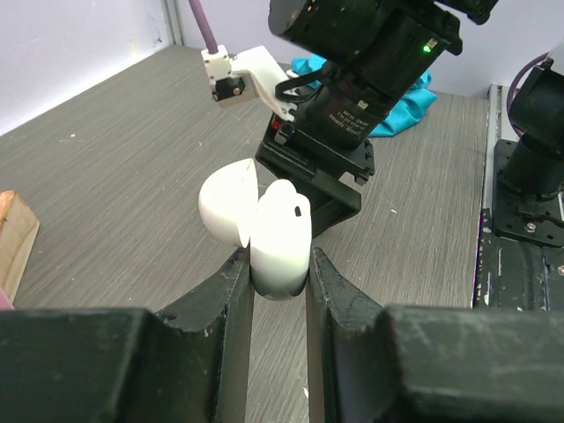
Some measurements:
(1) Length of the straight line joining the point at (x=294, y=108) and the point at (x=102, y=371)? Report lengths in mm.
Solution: 275 mm.
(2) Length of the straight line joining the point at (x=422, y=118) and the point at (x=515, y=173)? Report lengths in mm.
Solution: 195 mm.
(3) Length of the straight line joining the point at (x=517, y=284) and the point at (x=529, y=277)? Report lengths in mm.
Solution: 17 mm.
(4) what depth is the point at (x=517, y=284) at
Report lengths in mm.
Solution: 341 mm.
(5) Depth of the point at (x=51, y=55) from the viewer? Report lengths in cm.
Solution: 61.0 cm.
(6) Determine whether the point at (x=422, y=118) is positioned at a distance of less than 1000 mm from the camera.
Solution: Yes.
